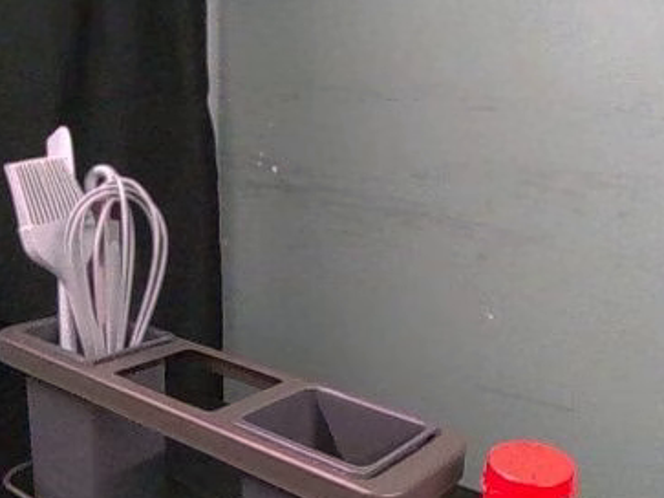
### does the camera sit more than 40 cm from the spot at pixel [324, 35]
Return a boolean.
true

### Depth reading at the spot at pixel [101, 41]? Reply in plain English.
91.0 cm from the camera.

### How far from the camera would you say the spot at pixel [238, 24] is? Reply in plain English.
Estimated at 96.1 cm.

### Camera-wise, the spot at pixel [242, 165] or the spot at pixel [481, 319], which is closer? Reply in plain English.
The spot at pixel [481, 319] is the nearer one.

